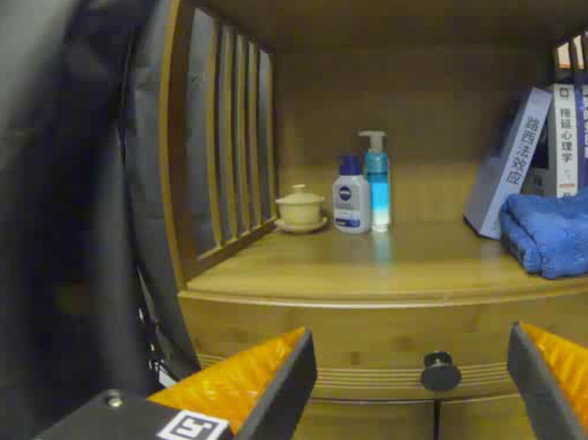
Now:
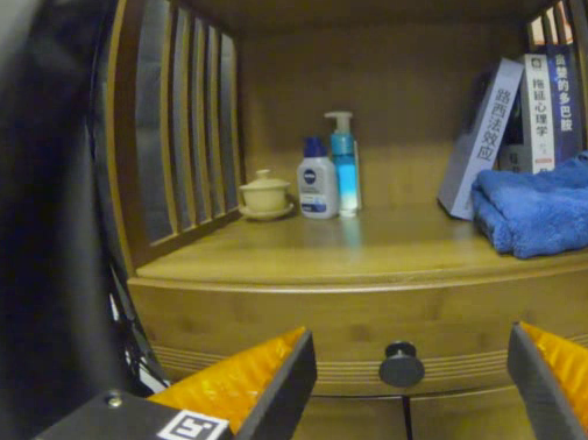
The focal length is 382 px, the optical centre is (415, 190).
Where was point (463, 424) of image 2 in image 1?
[485, 426]
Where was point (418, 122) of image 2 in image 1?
[447, 142]
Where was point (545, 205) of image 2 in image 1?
[572, 231]
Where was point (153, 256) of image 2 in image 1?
[200, 269]
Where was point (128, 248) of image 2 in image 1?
[179, 262]
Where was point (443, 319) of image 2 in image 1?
[477, 332]
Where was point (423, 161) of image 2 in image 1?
[451, 179]
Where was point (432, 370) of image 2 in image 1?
[467, 377]
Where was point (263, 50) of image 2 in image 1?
[298, 66]
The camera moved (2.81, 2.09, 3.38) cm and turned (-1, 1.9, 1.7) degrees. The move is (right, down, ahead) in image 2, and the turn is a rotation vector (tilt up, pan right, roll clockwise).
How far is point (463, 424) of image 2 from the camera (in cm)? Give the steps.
In image 1: (485, 426)
Lens distortion: too large to triangulate
Depth ≈ 32.4 cm
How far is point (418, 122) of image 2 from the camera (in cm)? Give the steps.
In image 1: (447, 142)
Lens distortion: too large to triangulate
Depth ≈ 64.9 cm
